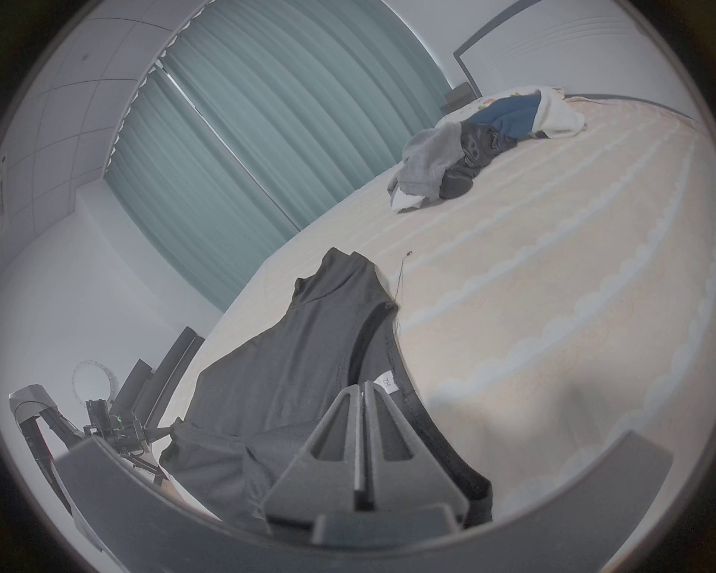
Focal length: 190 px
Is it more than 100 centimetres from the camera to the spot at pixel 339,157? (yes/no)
yes
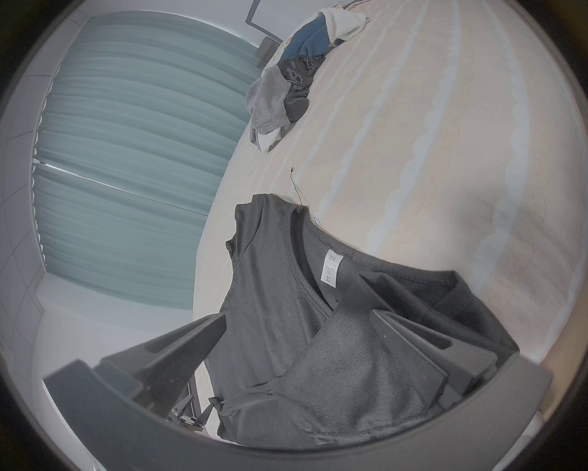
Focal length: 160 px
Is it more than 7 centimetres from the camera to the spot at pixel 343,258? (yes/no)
yes
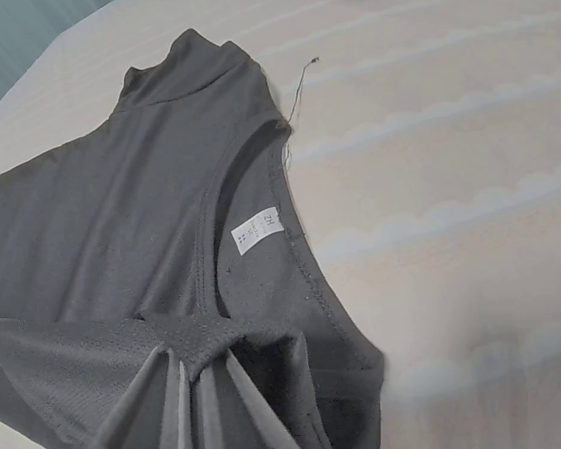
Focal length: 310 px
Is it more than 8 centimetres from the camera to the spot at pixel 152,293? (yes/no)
yes
